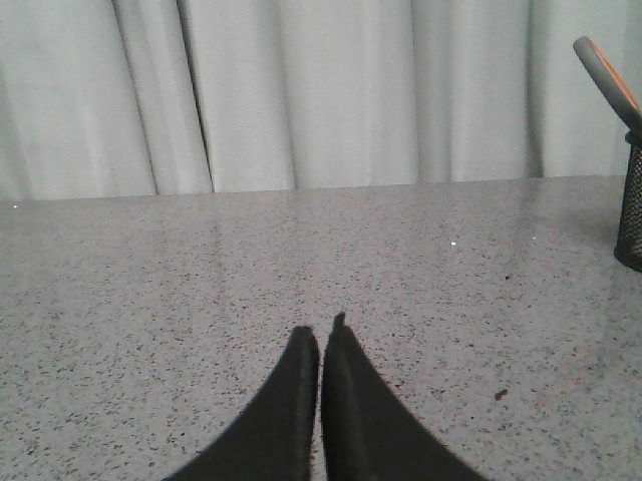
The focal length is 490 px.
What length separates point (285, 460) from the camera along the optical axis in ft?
0.210

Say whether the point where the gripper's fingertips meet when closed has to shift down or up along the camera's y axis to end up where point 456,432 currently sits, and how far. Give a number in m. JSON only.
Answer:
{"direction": "down", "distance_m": 0.065}

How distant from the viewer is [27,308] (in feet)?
1.218

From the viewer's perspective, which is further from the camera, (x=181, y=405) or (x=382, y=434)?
(x=181, y=405)

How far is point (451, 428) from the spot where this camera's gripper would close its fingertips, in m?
0.146

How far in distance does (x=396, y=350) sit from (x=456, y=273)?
0.380 feet

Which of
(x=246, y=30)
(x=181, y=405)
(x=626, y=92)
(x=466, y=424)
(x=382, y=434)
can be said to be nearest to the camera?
(x=382, y=434)

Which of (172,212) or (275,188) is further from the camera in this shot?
(275,188)

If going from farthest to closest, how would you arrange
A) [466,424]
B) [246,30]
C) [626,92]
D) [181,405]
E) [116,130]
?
[116,130] > [246,30] > [626,92] > [181,405] > [466,424]

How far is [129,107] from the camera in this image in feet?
1.980

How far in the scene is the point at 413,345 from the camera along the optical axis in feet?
0.973

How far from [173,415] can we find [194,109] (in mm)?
428

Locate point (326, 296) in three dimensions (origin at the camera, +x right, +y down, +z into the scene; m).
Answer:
(0.004, 0.055, 0.361)

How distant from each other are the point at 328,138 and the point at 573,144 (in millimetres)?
302

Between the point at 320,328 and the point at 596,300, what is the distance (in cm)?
18.6

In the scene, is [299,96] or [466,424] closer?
[466,424]

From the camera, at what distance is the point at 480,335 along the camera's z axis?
0.993 feet

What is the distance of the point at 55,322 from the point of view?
1.145 ft

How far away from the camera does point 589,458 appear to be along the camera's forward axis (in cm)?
21.2

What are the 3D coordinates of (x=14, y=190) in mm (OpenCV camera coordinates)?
(-401, -39, 653)

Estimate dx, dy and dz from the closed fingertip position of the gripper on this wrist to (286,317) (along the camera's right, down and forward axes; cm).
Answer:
(-2.4, 3.3, 21.9)

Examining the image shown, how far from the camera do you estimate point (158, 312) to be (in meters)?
0.352

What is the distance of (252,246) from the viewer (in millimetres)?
460

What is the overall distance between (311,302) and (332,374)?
26.2 centimetres

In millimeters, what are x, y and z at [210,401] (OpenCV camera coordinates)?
(-58, 94, 259)

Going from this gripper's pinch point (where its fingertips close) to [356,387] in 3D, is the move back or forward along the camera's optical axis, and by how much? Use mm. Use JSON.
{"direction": "back", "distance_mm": 31}

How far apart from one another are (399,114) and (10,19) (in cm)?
47.0
